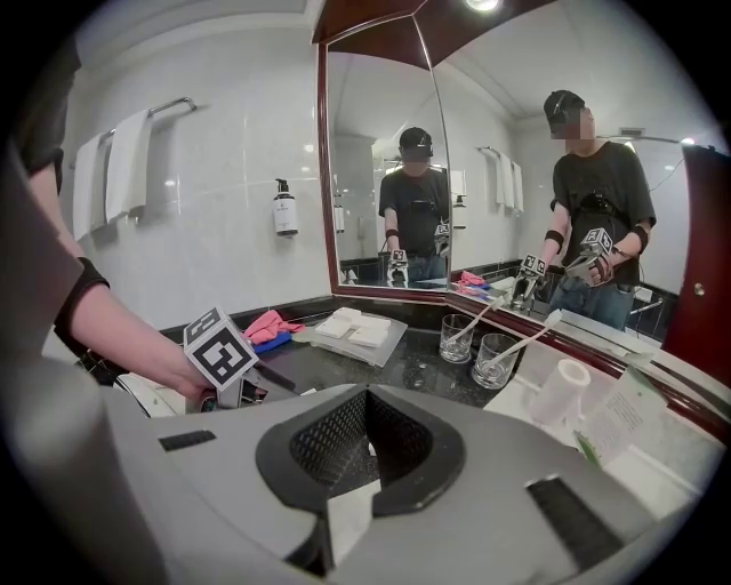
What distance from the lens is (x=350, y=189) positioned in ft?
1.592

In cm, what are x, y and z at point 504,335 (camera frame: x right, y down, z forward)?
(28.2, 8.3, 29.7)

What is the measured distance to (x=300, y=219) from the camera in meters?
0.511

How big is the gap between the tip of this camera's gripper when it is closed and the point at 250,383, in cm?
17.4

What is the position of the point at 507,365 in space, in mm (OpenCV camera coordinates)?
(276, 138, 270)

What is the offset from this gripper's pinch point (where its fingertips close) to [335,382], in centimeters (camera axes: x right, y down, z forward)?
(-6.3, 13.8, 24.4)

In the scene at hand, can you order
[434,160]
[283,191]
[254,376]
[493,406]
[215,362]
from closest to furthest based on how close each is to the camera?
1. [215,362]
2. [254,376]
3. [493,406]
4. [434,160]
5. [283,191]

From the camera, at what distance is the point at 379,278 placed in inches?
21.27

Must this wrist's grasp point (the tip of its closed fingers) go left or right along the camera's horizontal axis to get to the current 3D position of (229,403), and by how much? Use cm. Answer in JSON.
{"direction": "left", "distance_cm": 16.2}

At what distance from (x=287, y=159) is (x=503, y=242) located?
143.3 centimetres

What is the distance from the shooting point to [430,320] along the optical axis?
0.508m

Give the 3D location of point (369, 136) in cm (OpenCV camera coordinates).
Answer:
(0.6, -47.6, 41.0)

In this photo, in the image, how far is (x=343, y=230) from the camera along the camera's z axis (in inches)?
21.15

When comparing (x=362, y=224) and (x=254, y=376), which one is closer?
(x=254, y=376)

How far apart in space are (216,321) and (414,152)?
0.557m

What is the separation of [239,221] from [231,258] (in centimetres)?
12.0

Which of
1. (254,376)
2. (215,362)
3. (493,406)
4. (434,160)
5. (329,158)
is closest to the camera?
(215,362)

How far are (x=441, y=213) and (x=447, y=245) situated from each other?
85 millimetres

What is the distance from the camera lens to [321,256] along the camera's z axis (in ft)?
1.876

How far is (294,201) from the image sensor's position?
0.439m

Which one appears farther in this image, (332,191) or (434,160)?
(332,191)

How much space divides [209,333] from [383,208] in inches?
19.08

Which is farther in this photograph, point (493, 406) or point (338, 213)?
point (338, 213)

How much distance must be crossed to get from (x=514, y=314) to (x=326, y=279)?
554 millimetres

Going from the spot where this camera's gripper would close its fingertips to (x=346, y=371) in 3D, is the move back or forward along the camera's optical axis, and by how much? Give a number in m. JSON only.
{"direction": "forward", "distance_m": 0.273}

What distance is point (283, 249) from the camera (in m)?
0.516

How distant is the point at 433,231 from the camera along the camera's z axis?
42.8 centimetres
